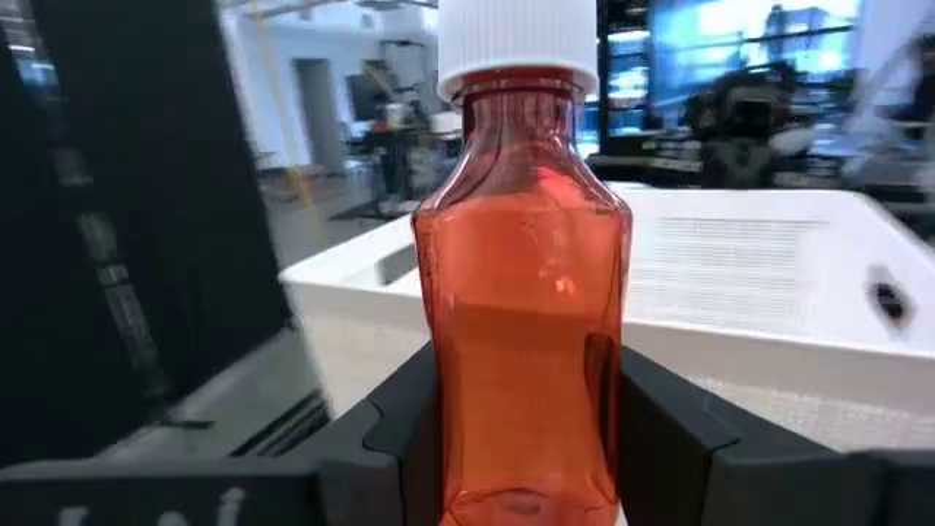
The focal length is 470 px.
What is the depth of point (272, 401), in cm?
196.0
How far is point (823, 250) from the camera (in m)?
0.40
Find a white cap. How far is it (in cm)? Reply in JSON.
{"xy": [517, 41], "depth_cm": 7.9}
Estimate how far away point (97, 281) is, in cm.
170.3
